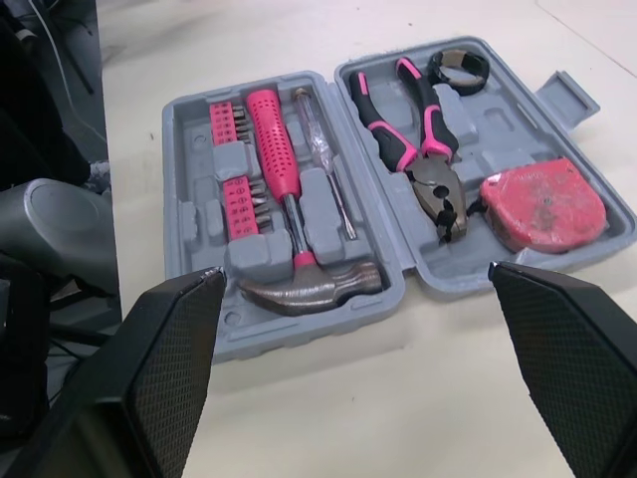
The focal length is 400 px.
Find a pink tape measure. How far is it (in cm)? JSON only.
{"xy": [542, 204], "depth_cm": 21.1}
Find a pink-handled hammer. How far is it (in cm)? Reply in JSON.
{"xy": [290, 198], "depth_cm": 23.8}
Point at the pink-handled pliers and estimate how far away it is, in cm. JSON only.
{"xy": [437, 127], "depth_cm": 25.1}
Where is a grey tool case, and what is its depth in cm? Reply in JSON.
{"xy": [517, 130], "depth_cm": 25.5}
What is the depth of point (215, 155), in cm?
25.7
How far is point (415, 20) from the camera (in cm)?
36.9
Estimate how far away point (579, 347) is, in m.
0.067
